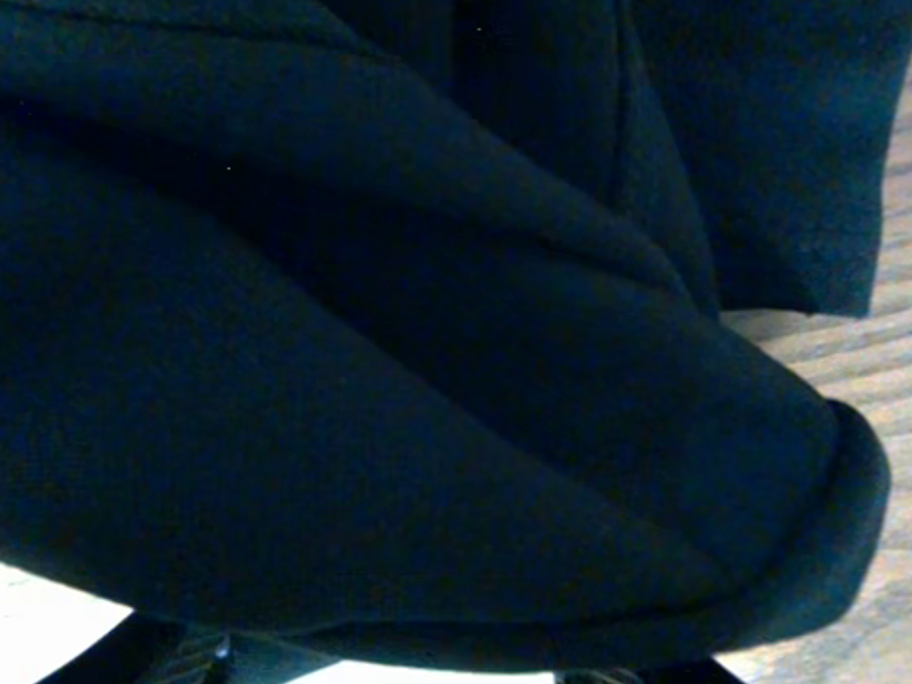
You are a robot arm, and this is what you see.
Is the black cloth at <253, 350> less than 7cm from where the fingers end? yes
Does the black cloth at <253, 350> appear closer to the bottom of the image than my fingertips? no
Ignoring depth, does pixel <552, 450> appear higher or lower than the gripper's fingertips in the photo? higher
